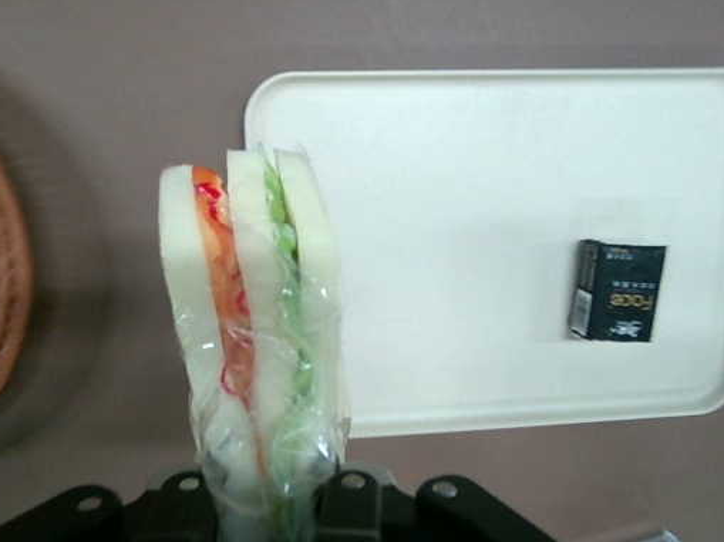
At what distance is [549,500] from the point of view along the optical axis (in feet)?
1.515

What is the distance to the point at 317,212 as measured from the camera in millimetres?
128

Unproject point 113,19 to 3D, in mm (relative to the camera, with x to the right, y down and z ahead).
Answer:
(-167, -169, 358)

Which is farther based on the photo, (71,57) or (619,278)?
(619,278)

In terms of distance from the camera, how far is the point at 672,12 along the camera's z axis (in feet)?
1.297

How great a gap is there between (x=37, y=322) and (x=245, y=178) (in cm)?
33.3

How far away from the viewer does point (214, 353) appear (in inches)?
4.82

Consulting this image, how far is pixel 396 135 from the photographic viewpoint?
391 mm

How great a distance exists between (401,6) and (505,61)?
83mm

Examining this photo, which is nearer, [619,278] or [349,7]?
[349,7]

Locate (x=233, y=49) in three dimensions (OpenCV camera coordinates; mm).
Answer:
(-88, -152, 370)

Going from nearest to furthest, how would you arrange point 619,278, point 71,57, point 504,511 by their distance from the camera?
point 504,511
point 71,57
point 619,278

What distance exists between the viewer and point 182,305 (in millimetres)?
123

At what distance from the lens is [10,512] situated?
16.36 inches

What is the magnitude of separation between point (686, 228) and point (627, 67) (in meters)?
0.130

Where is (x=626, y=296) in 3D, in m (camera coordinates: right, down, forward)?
(0.189, 0.018, 0.401)

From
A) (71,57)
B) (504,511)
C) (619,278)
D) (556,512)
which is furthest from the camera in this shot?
(556,512)

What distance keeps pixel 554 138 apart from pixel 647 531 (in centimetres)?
34.0

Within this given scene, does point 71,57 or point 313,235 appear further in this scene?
point 71,57

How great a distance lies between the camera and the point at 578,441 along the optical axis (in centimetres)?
45.4

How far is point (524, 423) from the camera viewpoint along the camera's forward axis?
44.3 cm

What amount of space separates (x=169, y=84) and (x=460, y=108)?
20.3 centimetres

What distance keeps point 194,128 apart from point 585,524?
0.443 metres
